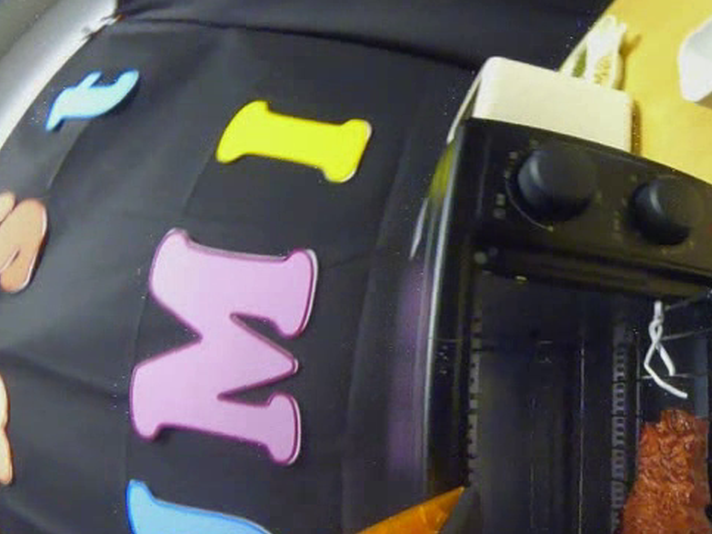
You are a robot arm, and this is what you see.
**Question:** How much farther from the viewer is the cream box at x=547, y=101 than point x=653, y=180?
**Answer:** around 179 millimeters

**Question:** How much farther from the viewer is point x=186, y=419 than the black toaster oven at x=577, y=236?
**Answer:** around 548 millimeters

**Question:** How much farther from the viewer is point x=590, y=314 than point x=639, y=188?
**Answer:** around 46 millimeters

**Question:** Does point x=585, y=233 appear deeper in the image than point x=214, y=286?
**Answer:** nope

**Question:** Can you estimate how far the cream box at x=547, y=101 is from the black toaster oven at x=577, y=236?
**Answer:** around 248 millimeters

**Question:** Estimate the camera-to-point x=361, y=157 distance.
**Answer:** around 965 millimeters

